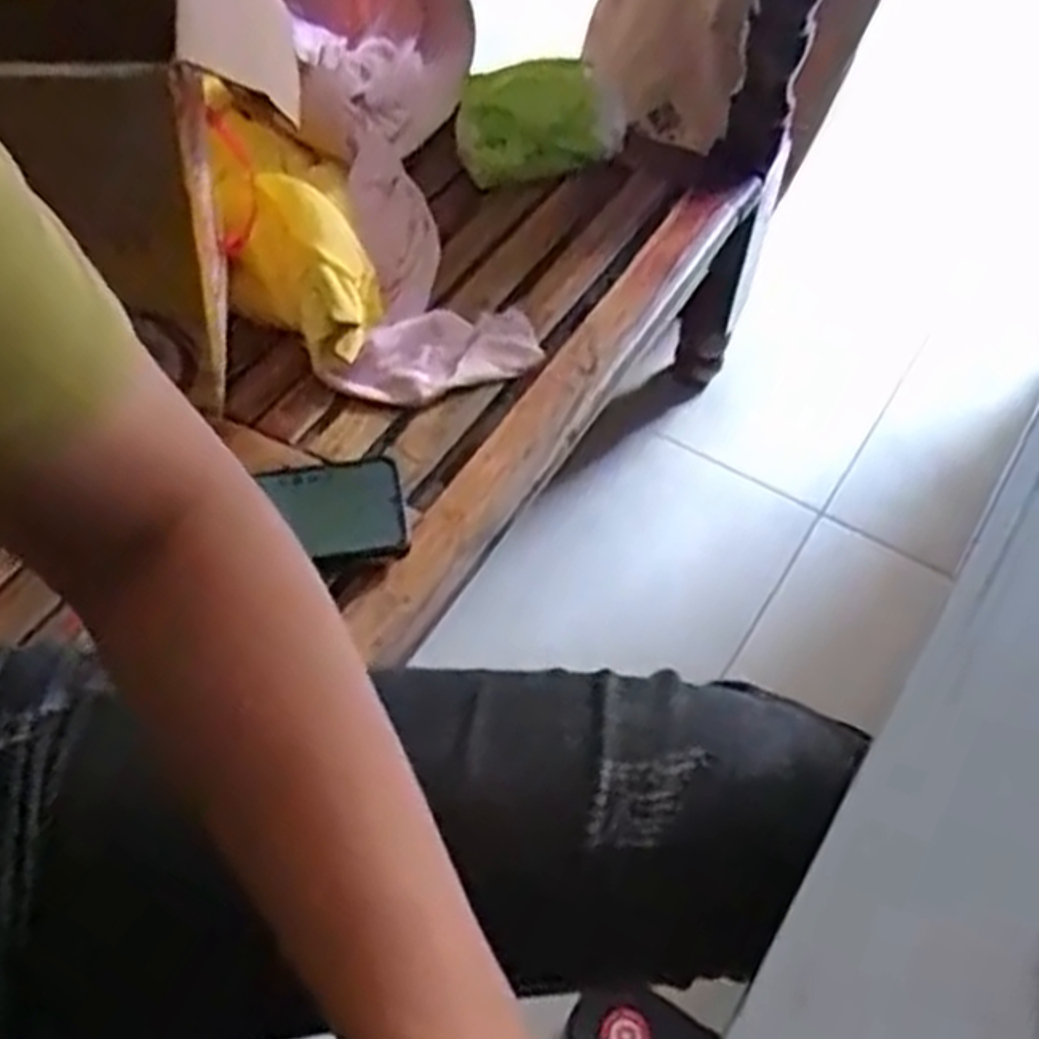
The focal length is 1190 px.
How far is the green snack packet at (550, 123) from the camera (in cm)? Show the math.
Edges: (454, 127), (625, 127)
Real size ≈ 14.6 cm
Apparent size = 625 - 454 = 171 px
Depth = focal length × real size / apparent size = 1190 × 14.6 / 171 = 101.6 cm
